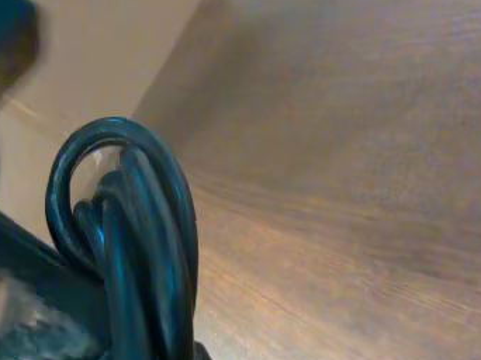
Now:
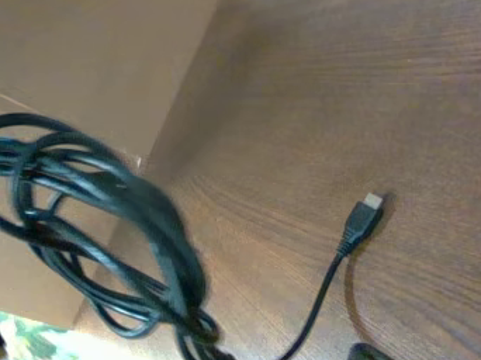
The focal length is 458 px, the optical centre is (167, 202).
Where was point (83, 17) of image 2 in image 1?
out of view
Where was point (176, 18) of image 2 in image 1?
[157, 9]
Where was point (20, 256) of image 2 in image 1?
out of view
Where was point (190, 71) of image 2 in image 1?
[166, 67]
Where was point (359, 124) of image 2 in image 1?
[436, 94]
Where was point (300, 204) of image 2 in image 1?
[353, 189]
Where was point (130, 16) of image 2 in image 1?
out of view
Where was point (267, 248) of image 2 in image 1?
[306, 242]
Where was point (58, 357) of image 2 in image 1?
out of view
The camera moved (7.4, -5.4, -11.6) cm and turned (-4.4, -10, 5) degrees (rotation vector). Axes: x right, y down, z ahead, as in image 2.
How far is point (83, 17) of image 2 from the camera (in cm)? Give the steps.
Same point in image 1: out of view, so can't triangulate
Depth by eye: about 88.0 cm
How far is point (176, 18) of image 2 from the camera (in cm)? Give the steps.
Same point in image 1: (157, 9)
Lens distortion: small
Without the rotation = (157, 9) rotated by (4.4, 10, -5) degrees = (219, -38)
Parallax in y = -38 - 18 = -56 px
Pixels from centre = -38 - 202 = -240 px
Depth = (focal length * move down - pixels from centre * move ahead) / parallax = (458 * (-5.4) - (-240) * (-11.6)) / (-56) = (-2473.2 - 2784) / (-56) = -5257.2 / (-56) = 93.9 cm
